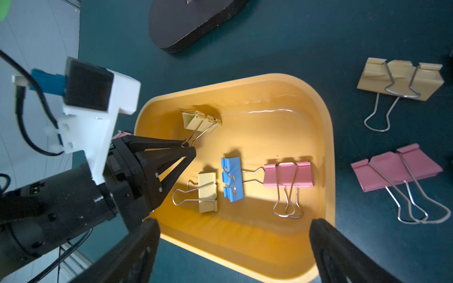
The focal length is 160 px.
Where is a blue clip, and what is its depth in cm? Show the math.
Pixel: (232, 177)
Edge pixels: (222, 180), (242, 178)
Span in the image = sqrt((242 - 222)^2 + (180 - 178)^2) = 20 px
Actual span: about 2.7 cm
Distance = focal length * actual span / span in the image = 160 * 2.7 / 20 = 21.6 cm
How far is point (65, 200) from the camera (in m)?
0.132
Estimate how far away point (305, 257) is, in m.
0.136
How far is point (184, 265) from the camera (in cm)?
26.1
